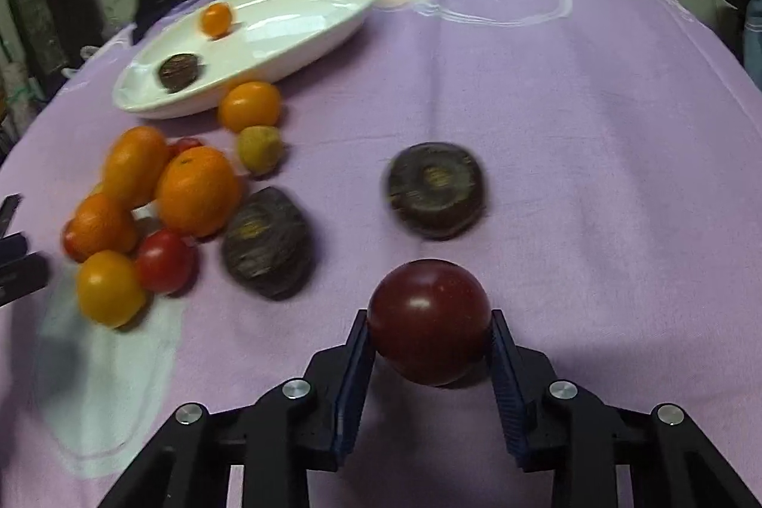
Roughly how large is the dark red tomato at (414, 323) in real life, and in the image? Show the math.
True size ≈ 3.6 cm
Opposite edges: (369, 323), (490, 323)
Apparent size = 490 - 369 = 121 px
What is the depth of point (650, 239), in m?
0.141
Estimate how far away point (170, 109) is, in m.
0.191
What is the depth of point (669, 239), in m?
0.139
